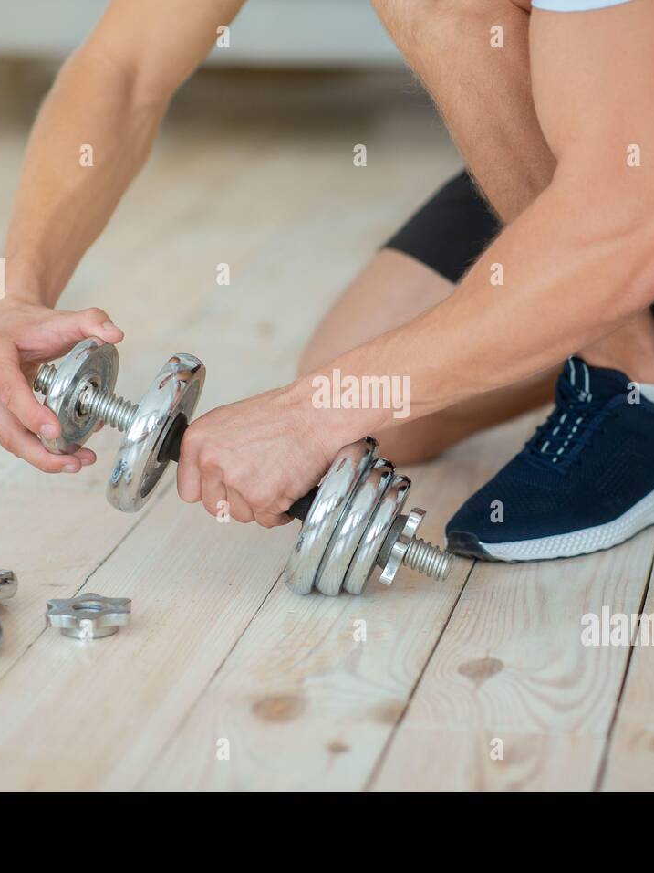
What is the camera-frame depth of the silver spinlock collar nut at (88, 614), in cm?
111.4
